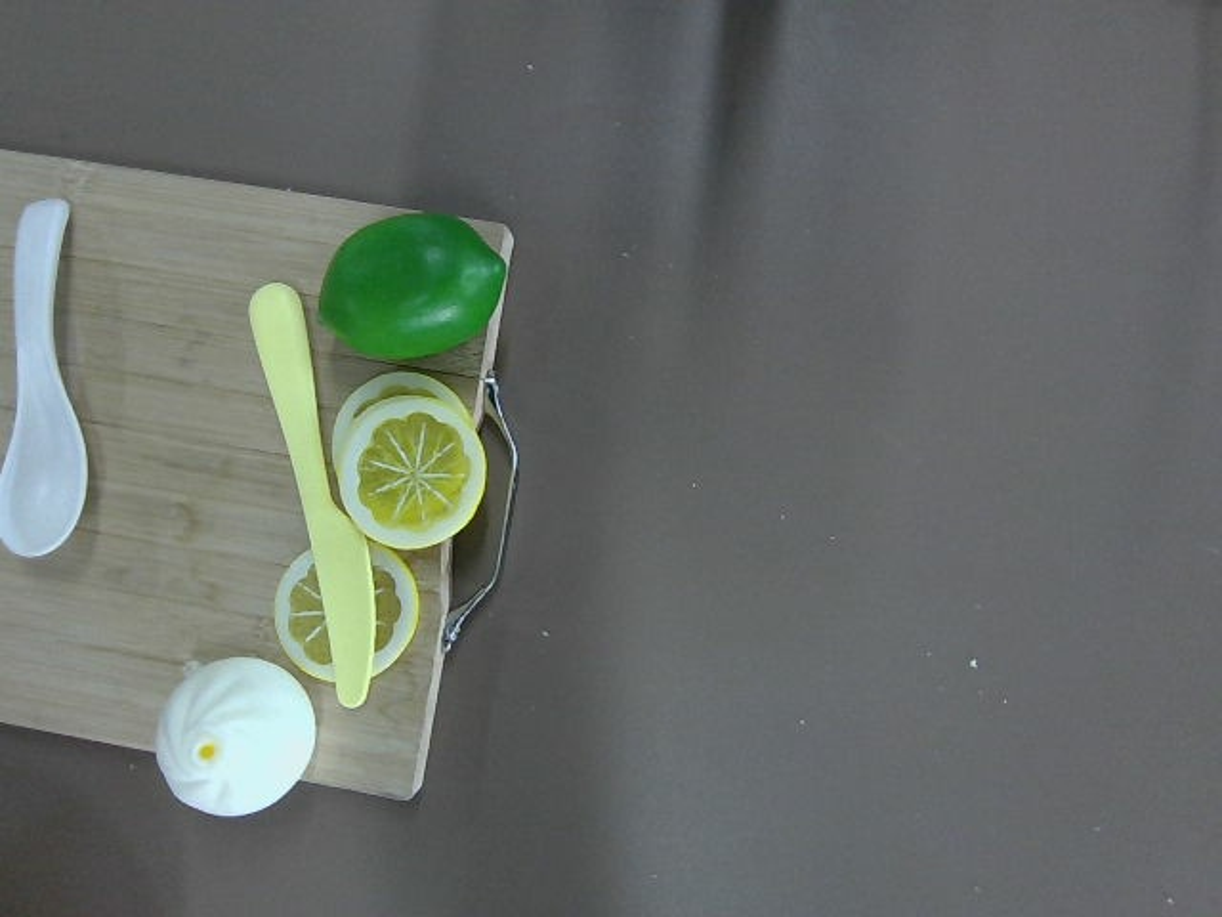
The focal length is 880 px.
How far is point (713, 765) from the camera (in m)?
0.368
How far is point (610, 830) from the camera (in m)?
0.369
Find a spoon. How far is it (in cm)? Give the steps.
Position in the image: (44, 472)
Edges: (43, 201), (43, 554)
Span in the image = 554 - 201 = 353 px
Real span ≈ 14.7 cm
Depth = focal length · real span / span in the image = 880 · 14.7 / 353 = 36.6 cm
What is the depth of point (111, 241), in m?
0.370
